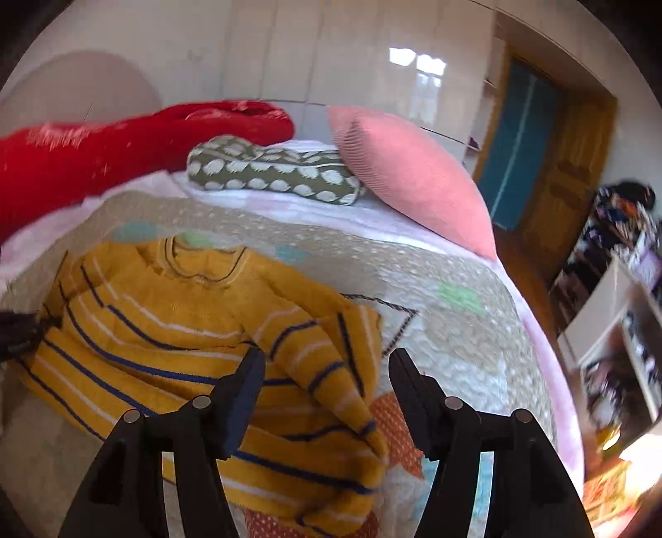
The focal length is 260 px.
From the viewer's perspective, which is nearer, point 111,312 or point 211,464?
point 211,464

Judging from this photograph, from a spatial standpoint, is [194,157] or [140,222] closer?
[140,222]

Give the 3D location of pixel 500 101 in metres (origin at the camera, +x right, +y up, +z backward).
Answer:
(1.678, 1.764, -1.514)

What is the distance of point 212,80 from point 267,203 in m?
2.090

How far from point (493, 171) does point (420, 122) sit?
4.329ft

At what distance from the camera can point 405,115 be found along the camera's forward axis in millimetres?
1512

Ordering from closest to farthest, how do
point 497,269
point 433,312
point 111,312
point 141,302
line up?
1. point 111,312
2. point 141,302
3. point 433,312
4. point 497,269

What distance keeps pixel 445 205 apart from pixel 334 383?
1.273 feet

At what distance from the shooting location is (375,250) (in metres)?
0.409

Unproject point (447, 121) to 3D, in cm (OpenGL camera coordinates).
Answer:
(89.7, 121.2, -144.7)

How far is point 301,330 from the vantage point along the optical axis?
0.189 metres

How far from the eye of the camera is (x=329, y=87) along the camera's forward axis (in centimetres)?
150.6

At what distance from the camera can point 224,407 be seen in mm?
71

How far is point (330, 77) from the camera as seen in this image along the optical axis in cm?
144.8

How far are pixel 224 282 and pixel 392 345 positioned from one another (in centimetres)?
20.2

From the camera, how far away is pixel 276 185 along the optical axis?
508mm

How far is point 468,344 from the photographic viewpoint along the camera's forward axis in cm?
26.5
